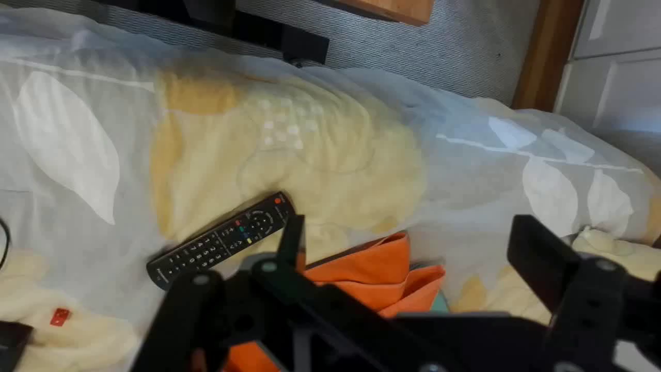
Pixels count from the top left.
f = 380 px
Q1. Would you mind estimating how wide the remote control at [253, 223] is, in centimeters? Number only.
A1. 5

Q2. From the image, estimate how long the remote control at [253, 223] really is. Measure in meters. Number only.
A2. 0.21

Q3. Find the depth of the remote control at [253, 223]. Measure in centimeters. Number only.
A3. 53

